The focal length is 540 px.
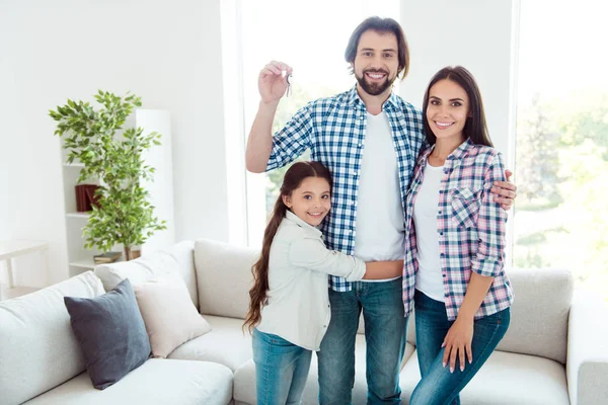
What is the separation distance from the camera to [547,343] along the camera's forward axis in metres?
2.45

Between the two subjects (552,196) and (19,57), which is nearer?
(552,196)

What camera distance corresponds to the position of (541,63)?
314cm

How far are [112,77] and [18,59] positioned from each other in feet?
3.48

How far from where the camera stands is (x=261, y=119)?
1.69 meters

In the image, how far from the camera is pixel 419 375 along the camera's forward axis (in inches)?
90.8

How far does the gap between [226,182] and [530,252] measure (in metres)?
2.10

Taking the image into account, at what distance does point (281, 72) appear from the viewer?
1644mm

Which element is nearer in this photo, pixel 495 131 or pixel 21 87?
pixel 495 131

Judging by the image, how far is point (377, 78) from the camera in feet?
5.57

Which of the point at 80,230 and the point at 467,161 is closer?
the point at 467,161

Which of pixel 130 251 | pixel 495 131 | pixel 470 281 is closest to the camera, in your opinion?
pixel 470 281

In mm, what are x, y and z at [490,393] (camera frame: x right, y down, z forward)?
(734, 750, 2109)

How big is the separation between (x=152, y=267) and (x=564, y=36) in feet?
8.70

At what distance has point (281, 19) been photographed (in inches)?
152

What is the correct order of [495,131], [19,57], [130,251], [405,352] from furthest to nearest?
1. [19,57]
2. [130,251]
3. [495,131]
4. [405,352]

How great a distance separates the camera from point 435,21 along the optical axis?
312 cm

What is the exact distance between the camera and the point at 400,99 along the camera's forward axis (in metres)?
1.80

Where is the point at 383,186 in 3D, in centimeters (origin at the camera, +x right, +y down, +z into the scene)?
(25, -5, 170)

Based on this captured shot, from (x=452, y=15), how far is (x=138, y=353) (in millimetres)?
2449

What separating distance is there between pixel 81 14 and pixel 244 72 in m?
1.43

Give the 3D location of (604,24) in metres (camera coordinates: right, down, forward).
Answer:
(1.68, -1.00, 3.01)

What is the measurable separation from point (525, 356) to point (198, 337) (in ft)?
5.19
